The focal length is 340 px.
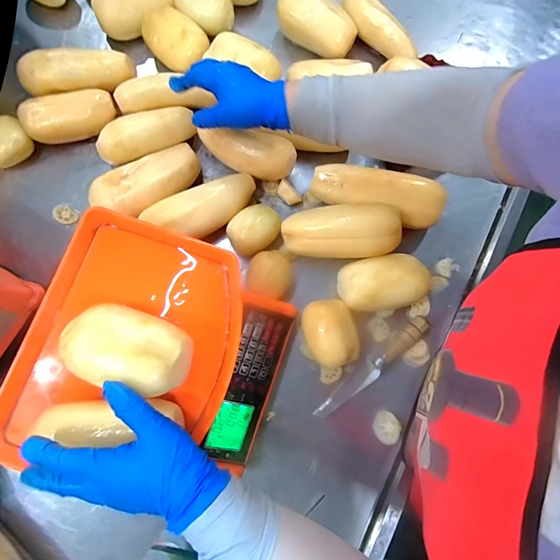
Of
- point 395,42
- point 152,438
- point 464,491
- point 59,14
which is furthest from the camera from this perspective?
point 59,14

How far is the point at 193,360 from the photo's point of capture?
37.6 cm

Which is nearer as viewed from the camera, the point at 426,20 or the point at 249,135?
the point at 249,135

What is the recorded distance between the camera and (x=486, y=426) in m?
0.212

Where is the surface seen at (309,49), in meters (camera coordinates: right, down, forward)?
(0.049, -0.384, 0.562)

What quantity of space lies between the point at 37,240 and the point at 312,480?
55.2 centimetres

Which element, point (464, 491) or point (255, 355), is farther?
point (255, 355)

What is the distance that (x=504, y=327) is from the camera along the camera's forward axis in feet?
0.735

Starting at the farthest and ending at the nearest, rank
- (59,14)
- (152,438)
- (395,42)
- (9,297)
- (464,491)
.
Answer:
1. (59,14)
2. (395,42)
3. (9,297)
4. (152,438)
5. (464,491)

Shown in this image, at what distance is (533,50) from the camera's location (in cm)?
58.9

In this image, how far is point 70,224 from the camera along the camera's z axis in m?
0.516

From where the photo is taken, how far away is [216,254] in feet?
1.277

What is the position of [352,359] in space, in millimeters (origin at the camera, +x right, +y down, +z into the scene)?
(97, 106, 449)

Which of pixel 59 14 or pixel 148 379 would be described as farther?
pixel 59 14

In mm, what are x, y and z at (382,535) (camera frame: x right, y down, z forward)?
(132, 328, 431)

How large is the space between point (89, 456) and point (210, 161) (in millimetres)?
425

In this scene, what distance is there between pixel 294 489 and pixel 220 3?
748 millimetres

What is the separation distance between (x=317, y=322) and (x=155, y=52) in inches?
19.79

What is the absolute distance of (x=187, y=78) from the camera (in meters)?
0.435

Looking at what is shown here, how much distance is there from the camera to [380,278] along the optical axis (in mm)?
441

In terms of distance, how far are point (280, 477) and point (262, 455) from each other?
0.038 m

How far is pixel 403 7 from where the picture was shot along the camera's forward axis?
1.978ft

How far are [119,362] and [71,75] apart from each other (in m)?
0.457
